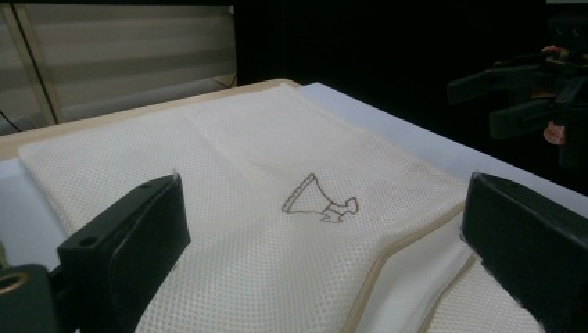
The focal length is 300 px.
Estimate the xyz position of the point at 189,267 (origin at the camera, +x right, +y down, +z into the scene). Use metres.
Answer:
(-0.081, 0.078, 0.232)

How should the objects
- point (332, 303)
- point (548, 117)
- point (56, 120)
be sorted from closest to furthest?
1. point (332, 303)
2. point (548, 117)
3. point (56, 120)

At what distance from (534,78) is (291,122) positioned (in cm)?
28.7

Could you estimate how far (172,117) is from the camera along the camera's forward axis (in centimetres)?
41.8

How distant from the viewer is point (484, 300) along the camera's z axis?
24.0 centimetres

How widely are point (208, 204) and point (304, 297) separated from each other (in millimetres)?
130

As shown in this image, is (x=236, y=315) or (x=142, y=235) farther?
(x=236, y=315)

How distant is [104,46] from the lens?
1.277m

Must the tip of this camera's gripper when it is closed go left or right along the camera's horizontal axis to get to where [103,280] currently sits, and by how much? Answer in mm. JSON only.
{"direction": "left", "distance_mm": 47}

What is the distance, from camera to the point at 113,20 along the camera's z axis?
4.122ft

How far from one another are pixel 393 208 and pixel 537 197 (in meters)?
0.238

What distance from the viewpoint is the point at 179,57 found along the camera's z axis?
155.8 centimetres

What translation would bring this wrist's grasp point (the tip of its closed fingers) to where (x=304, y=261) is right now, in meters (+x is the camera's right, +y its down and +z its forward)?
(-0.001, 0.071, 0.135)

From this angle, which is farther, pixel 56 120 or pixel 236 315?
pixel 56 120

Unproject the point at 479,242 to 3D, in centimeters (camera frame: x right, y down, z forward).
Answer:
(5.3, 2.2, 8.6)

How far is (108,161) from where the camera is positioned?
0.325m

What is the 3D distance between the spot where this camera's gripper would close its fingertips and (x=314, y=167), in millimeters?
250

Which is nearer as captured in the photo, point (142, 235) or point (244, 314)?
point (142, 235)

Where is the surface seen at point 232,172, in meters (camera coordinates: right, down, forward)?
(-0.070, 0.007, 0.341)

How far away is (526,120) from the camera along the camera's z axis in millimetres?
234

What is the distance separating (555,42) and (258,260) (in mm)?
325

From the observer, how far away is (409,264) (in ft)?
0.860

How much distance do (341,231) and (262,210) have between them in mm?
78

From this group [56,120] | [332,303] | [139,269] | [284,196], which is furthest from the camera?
[56,120]

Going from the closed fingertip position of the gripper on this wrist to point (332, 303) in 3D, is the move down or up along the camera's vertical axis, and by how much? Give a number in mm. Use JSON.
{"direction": "down", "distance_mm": 75}

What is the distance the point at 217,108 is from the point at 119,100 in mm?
1233

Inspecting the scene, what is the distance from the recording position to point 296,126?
444 millimetres
